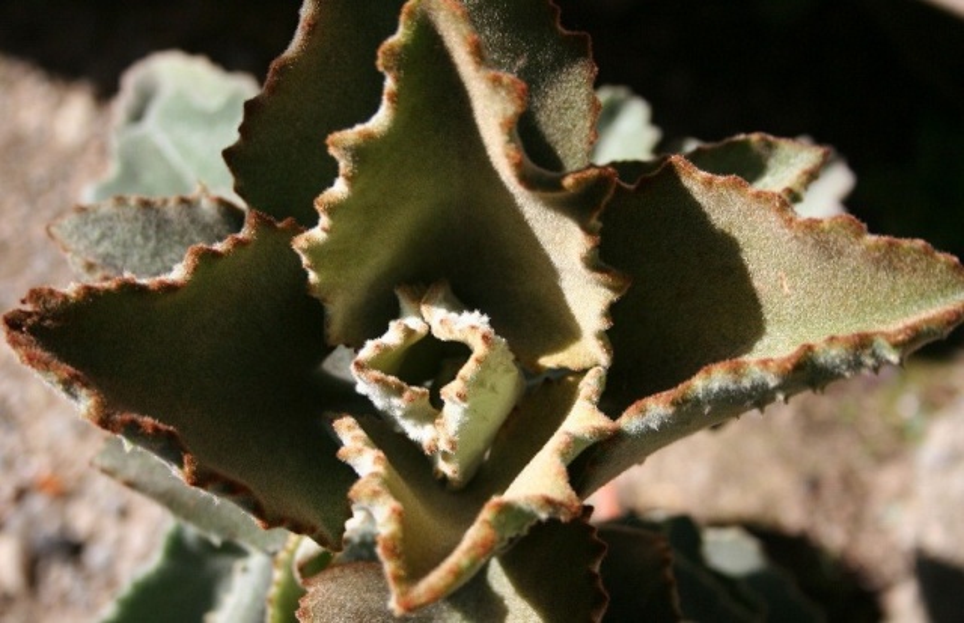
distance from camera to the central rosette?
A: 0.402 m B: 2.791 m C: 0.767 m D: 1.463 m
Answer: A: 0.402 m
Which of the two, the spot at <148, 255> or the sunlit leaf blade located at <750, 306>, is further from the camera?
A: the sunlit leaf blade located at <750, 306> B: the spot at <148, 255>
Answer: B: the spot at <148, 255>
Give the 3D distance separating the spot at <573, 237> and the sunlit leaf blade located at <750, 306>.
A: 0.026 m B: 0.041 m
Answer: B: 0.041 m
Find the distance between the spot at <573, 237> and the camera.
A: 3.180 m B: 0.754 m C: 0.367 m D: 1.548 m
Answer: C: 0.367 m
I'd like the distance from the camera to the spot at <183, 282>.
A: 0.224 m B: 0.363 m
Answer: B: 0.363 m
